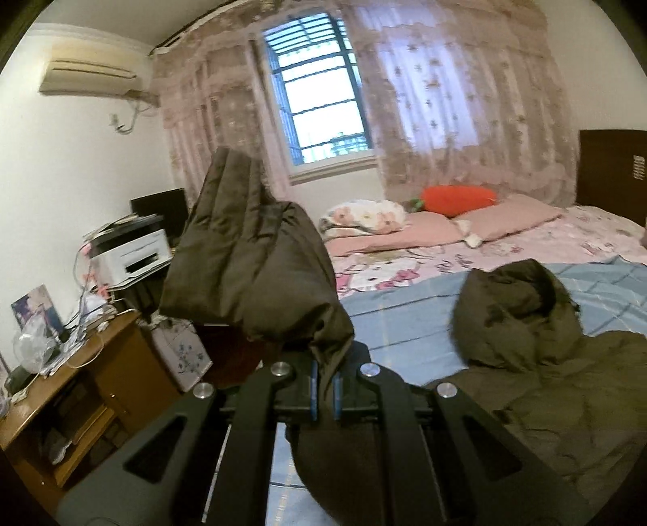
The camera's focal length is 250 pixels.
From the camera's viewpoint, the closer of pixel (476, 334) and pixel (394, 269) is pixel (476, 334).
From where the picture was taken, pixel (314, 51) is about 52.7 inches away.
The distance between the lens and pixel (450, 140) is 48.1 inches.
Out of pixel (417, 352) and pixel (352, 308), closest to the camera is pixel (417, 352).
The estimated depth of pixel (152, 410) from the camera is 28.6 inches.
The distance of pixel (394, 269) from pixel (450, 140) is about 36.6 inches.
